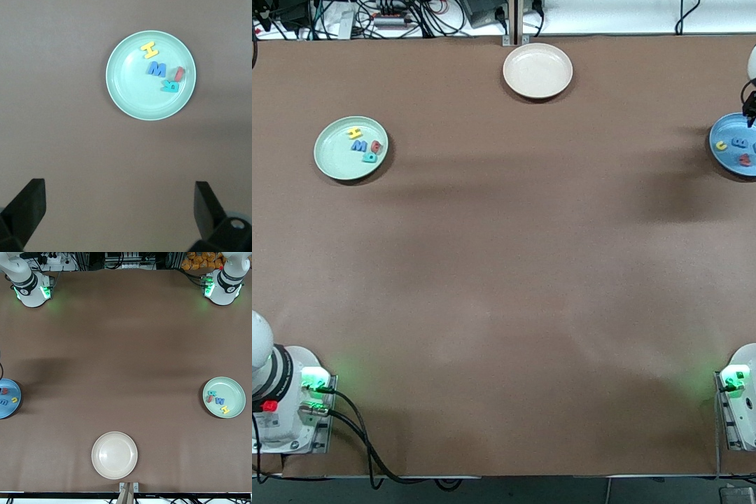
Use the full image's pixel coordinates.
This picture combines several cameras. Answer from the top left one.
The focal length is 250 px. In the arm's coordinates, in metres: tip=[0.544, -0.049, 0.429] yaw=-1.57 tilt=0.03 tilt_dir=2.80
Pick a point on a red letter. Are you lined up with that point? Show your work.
Red letter: at (179, 73)
Where the gripper would land: (133, 104)
Offset right in the picture ≈ 0.106 m
Offset up in the picture ≈ 0.068 m
Picture right, in the arm's axes = (cos(yaw), sin(yaw)) = (cos(-1.57), sin(-1.57)) = (0.001, -1.000)
Picture up, in the arm's axes = (-sin(yaw), cos(yaw)) = (1.000, 0.001)
Move = offset right × picture right + offset up × picture up = 0.106 × (0.001, -1.000) + 0.068 × (1.000, 0.001) = (0.068, -0.106) m
New position = tip + move = (0.544, -0.049) + (0.068, -0.106) = (0.612, -0.155) m
Length of the move = √(0.068² + (-0.106)²) = 0.126 m
Lined up (within 0.02 m)? 0.126 ≥ 0.02, so no
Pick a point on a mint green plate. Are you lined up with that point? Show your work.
Mint green plate: at (128, 88)
Where the gripper would land: (133, 104)
Offset right in the picture ≈ -0.013 m
Offset up in the picture ≈ 0.035 m
Picture right, in the arm's axes = (cos(yaw), sin(yaw)) = (cos(-1.57), sin(-1.57)) = (0.001, -1.000)
Picture up, in the arm's axes = (-sin(yaw), cos(yaw)) = (1.000, 0.001)
Move = offset right × picture right + offset up × picture up = -0.013 × (0.001, -1.000) + 0.035 × (1.000, 0.001) = (0.035, 0.013) m
New position = tip + move = (0.544, -0.049) + (0.035, 0.013) = (0.579, -0.036) m
Length of the move = √(0.035² + 0.013²) = 0.037 m
Lined up (within 0.02 m)? 0.037 ≥ 0.02, so no
